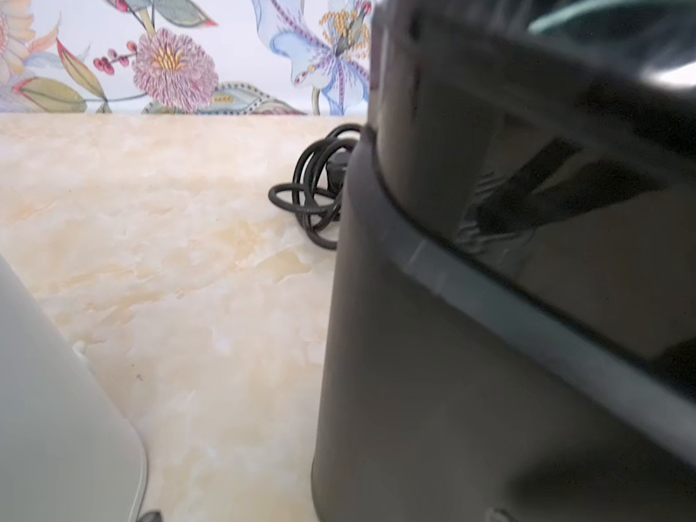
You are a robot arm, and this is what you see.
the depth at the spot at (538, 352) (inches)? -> ~3.3in
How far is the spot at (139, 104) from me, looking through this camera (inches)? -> ~19.8in
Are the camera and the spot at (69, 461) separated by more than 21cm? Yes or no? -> no
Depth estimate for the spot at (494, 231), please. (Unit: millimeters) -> ~86mm
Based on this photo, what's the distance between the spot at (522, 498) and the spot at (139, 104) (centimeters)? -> ~53.6cm
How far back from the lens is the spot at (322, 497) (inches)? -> ~7.9in
